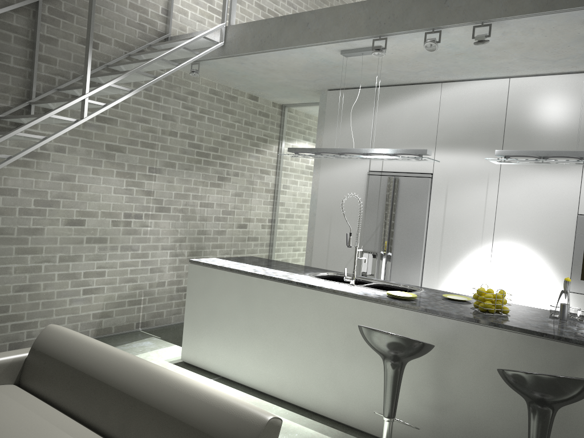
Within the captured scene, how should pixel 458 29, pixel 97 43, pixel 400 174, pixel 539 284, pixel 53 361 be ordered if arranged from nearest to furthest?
pixel 53 361
pixel 458 29
pixel 539 284
pixel 97 43
pixel 400 174

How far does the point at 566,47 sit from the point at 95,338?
509 cm

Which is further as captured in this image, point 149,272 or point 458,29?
point 149,272

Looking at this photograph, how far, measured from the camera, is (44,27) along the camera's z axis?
456 cm

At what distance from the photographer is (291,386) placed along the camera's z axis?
13.1 ft

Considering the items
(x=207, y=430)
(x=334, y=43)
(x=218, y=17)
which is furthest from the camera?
(x=218, y=17)

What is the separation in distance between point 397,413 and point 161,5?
473cm

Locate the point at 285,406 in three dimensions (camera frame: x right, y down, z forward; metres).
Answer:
(-0.05, 1.47, 3.97)

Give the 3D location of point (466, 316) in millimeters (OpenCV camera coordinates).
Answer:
(1109, 617, 3209)

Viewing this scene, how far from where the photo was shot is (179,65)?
185 inches

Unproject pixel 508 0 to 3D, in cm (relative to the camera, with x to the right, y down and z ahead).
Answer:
(149, -150, 348)

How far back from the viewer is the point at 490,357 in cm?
310

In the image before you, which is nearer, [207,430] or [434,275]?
[207,430]

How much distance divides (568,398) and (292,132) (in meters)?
5.48

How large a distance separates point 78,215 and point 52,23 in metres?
1.79

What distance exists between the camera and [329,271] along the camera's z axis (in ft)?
15.6

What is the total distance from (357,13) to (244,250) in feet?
12.3

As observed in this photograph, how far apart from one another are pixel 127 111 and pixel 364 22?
2650 mm

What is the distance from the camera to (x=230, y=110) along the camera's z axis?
257 inches

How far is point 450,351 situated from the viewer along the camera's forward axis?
325 centimetres

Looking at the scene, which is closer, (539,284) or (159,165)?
(539,284)

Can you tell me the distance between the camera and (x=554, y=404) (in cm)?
238

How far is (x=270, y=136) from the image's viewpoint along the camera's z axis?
7.21 m
